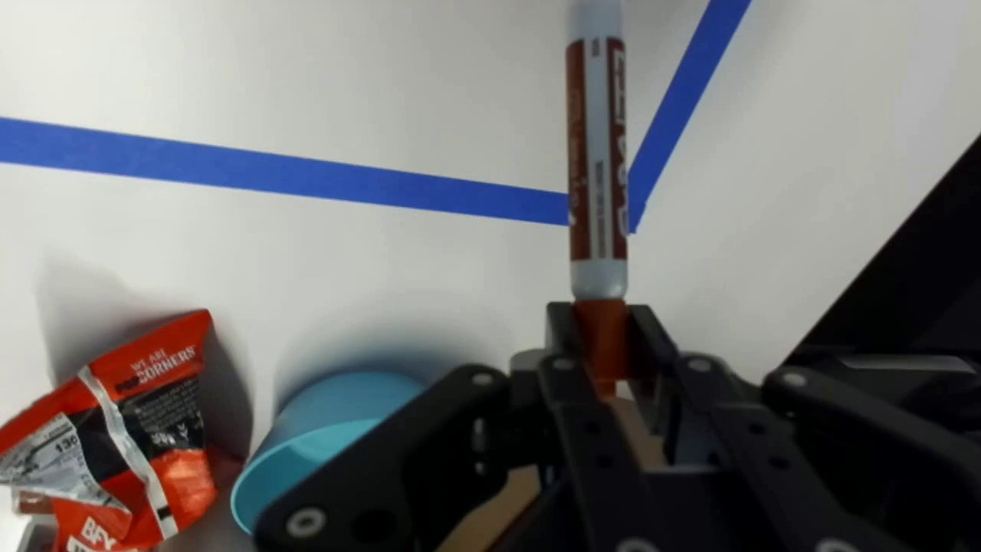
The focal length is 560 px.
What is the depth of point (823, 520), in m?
0.074
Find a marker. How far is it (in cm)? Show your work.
Position in the image: (598, 149)
Endpoints: (568, 198), (625, 198)
Span in the image = 625 − 568 = 57 px
Actual span ≈ 1.6 cm
Depth = focal length × actual span ÷ span in the image = 560 × 1.6 ÷ 57 = 15.7 cm
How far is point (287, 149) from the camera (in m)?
0.288
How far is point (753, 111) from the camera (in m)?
0.340
